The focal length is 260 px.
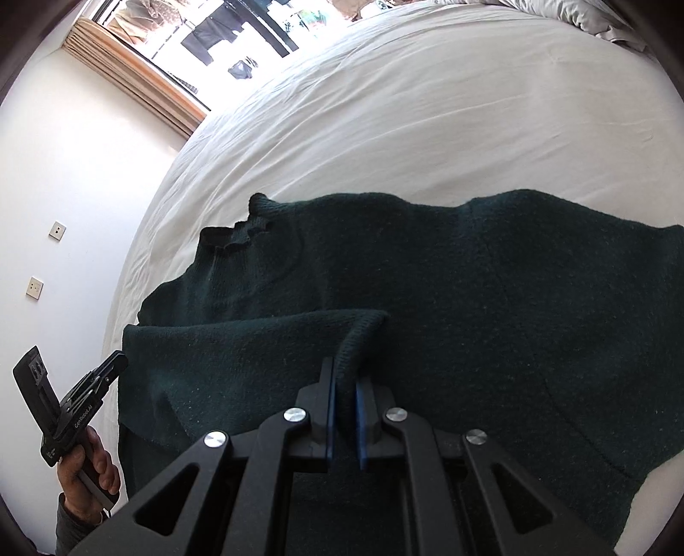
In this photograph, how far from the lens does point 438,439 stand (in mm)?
70

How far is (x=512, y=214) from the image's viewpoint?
0.109m

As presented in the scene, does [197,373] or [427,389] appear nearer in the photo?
[427,389]

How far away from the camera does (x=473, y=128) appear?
166 millimetres

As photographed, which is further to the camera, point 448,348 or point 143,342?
point 143,342

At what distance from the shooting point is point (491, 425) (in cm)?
9.0

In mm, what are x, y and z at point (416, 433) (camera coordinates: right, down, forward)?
(22, 40, 69)

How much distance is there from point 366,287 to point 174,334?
6.75 inches

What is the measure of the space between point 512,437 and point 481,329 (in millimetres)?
52

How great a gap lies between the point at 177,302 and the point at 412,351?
0.246 metres

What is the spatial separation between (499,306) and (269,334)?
12.2 centimetres

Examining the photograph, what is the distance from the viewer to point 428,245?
135mm

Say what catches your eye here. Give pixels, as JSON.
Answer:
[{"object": "white wall", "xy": [65, 170]}]

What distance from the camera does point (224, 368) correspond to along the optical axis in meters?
0.160

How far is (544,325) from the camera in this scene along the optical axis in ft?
0.303

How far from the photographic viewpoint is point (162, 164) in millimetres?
1559

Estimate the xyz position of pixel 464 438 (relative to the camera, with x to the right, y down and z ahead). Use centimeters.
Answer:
(3.7, 4.2, 6.6)

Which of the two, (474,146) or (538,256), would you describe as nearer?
(538,256)
